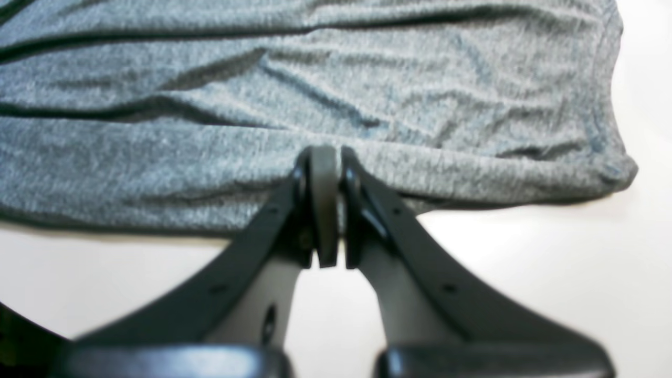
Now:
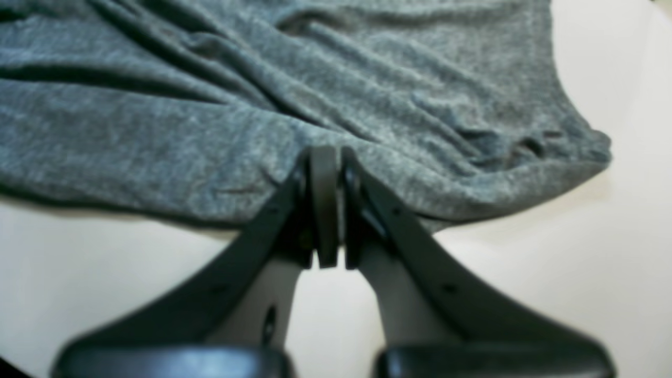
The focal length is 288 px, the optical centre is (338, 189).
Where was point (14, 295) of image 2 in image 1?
[142, 275]
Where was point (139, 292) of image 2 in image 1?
hidden
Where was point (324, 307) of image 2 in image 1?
hidden
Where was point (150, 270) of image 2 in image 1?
hidden
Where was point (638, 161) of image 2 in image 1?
out of view
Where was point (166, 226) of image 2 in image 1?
hidden
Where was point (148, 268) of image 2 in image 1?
hidden
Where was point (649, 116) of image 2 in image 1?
out of view
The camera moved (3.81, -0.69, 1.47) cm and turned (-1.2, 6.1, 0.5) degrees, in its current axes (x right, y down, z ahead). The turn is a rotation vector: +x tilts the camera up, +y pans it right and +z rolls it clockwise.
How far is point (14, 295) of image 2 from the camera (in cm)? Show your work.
Match in image 1: (142, 275)
Lens distortion: too large to triangulate
Depth ≈ 16.6 cm
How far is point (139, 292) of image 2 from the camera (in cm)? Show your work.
Match in image 1: hidden, so can't triangulate
Depth ≈ 17.1 cm
